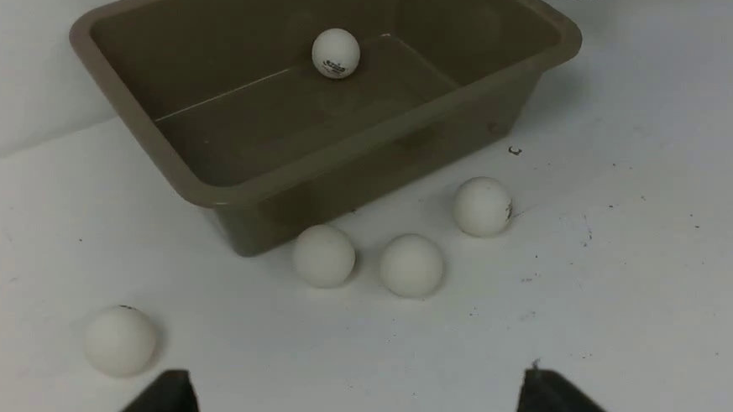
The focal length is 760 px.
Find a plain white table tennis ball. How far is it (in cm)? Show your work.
Location: (410, 267)
Edge pixels: (380, 265), (443, 265)
Apparent size = 443 - 380 = 63 px
True size ≈ 4.0 cm
Depth = focal length * true size / apparent size = 760 * 4.0 / 63 = 48.3 cm
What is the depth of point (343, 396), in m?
0.442
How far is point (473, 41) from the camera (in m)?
0.608
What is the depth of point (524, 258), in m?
0.525
